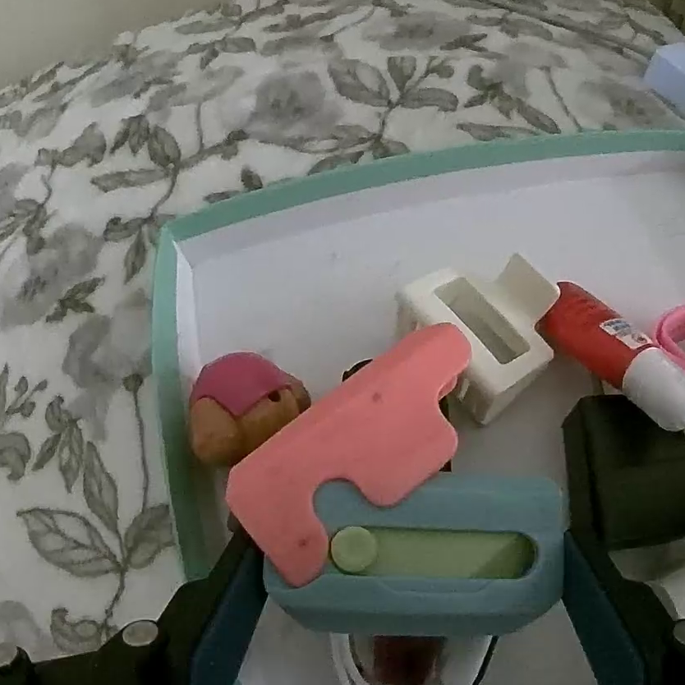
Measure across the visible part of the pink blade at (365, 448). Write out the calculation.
Real size ≈ 2.9 cm
Edge pixels: (324, 396), (405, 498)
Size in pixels = √((405 - 324)² + (498 - 396)²) = 130 px
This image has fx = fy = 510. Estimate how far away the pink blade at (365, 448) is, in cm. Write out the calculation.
Distance = focal length × real size / size in pixels = 510 × 2.9 / 130 = 11.4 cm
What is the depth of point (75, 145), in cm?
24.4
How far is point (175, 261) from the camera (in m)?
0.19
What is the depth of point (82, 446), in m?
0.18
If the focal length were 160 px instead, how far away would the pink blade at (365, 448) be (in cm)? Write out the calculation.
Distance = focal length × real size / size in pixels = 160 × 2.9 / 130 = 3.6 cm
